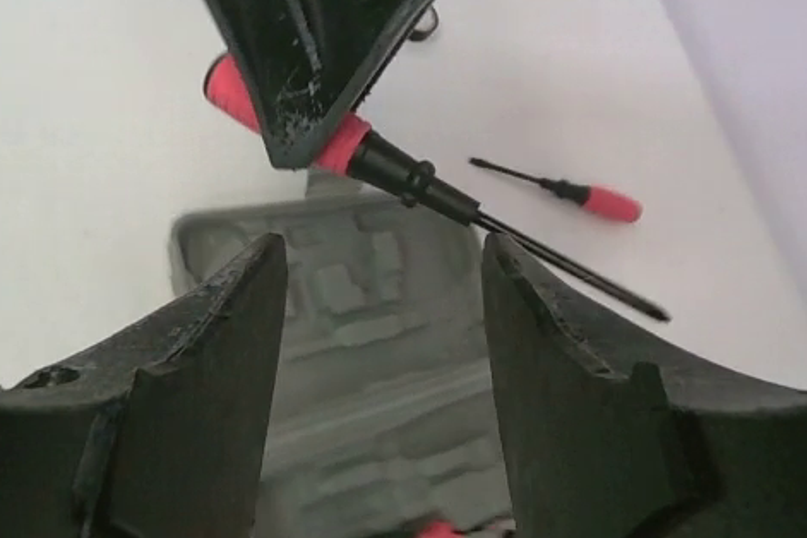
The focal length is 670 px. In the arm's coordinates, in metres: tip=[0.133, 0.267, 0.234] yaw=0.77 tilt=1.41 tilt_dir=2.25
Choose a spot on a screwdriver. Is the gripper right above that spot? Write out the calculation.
Screwdriver: at (357, 155)
Spot straight below the gripper: (157, 401)
Error right in the image ≈ 0.012 m
Error up in the image ≈ 0.047 m
Image right, in the arm's axes = (cos(yaw), sin(yaw)) = (cos(0.77), sin(0.77)) = (0.718, 0.696)
Image up, in the arm's axes = (-sin(yaw), cos(yaw)) = (-0.696, 0.718)
Move = error right × image right + error up × image up = 0.012 × (0.718, 0.696) + 0.047 × (-0.696, 0.718) = (-0.024, 0.042) m
Target = tip + move = (0.133, 0.267) + (-0.024, 0.042) = (0.109, 0.309) m
Length of the move = √((-0.024)² + 0.042²) = 0.048 m
Lined up (within 0.02 m)? 0.048 ≥ 0.02, so no
